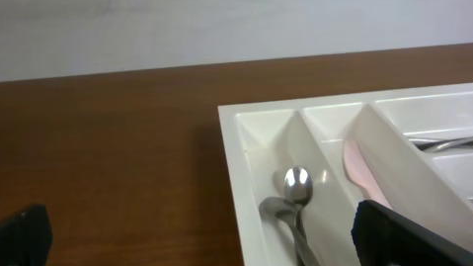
Taken left-right from the claw, the utensil at (280, 209) is located 7.2 centimetres right.
Counting only the direction the gripper points, the utensil at (280, 209) is ahead of the jaw tips by 15.8 centimetres.
